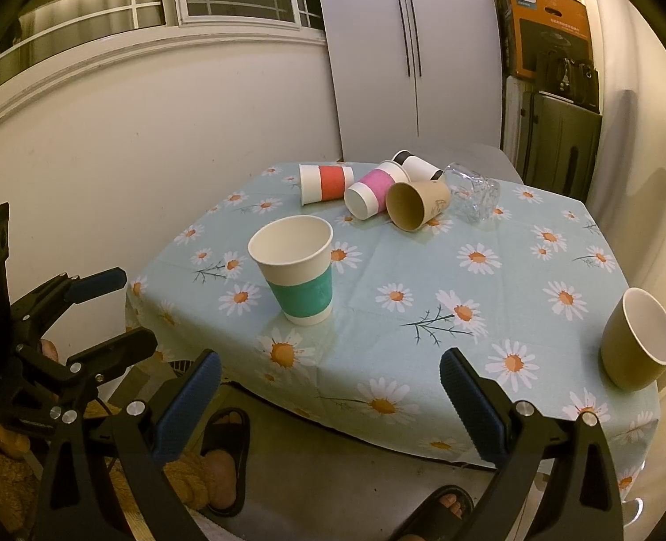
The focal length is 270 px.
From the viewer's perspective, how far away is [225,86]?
77.8cm

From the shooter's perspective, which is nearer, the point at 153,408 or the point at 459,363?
the point at 153,408

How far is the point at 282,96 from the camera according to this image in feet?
3.521

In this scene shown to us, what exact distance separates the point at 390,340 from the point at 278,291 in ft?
0.369

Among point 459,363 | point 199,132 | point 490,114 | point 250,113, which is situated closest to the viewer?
point 459,363

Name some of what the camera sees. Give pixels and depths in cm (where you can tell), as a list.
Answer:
- clear glass (476, 196)
- daisy tablecloth (421, 267): 31.6 cm
- olive mug (640, 344)
- green band (302, 296)

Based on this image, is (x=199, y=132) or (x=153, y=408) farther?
(x=199, y=132)

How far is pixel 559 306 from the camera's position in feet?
0.761

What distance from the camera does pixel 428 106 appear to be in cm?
127.0

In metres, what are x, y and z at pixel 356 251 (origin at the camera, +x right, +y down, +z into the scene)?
(0.030, -0.026, 0.356)

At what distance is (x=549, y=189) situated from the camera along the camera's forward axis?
0.838 metres

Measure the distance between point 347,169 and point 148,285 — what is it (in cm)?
38.8

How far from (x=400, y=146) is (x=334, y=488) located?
988 mm

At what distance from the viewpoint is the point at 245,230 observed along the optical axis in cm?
44.1

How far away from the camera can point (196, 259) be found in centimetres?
39.6

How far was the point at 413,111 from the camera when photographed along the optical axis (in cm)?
132.4

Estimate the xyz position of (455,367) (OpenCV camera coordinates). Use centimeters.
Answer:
(4.6, 3.6, 9.1)

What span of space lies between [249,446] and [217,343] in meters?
0.415
